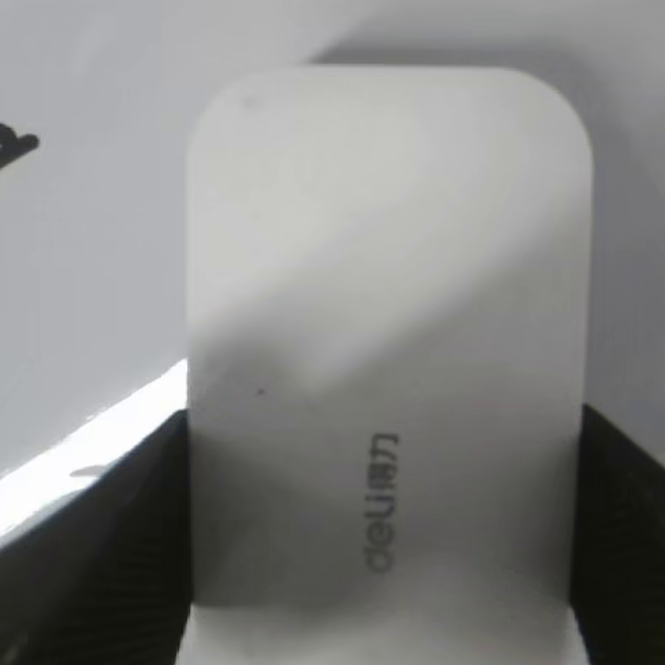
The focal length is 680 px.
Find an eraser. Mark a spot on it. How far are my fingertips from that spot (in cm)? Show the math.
Where the fingertips would meet: at (379, 450), depth ≈ 12.1 cm
Eraser: at (386, 347), depth ≈ 10.2 cm
Forward = object depth - fingertip depth = 10.2 - 12.1 = -1.9 cm
Right of the fingertips ≈ 0.1 cm
Down from the fingertips ≈ -1.9 cm
Total distance = √(forward² + right² + down²) = √((-1.9)² + 0.1² + (-1.9)²) = 2.7 cm
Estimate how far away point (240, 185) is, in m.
0.10
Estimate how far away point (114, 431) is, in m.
0.16
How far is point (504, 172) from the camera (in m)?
0.10
